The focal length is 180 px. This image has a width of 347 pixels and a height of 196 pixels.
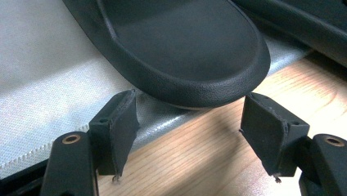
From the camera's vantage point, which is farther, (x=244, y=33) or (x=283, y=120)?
(x=244, y=33)

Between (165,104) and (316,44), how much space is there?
120 millimetres

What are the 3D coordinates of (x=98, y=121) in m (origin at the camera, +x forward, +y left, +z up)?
(0.066, 0.028, -0.009)

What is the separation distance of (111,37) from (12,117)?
90mm

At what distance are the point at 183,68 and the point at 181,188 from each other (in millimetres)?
65

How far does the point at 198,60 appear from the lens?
0.084 metres

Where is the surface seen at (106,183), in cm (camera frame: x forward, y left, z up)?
(9.5, 3.6, -4.6)

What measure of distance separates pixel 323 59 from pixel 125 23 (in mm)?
158

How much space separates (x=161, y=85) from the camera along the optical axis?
0.258ft

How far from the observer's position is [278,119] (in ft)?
0.218

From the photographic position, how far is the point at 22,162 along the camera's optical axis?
101 millimetres

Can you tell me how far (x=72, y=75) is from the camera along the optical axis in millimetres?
134

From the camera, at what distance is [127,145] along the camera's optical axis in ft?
0.262

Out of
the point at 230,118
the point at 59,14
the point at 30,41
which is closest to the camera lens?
the point at 230,118

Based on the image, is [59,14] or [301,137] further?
[59,14]

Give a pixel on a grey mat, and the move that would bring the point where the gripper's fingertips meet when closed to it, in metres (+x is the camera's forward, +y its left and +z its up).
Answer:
[50,82], offset (0.017, 0.101, 0.019)

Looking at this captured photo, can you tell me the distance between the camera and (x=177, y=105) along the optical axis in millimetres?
81

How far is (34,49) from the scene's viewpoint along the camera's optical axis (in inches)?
5.86
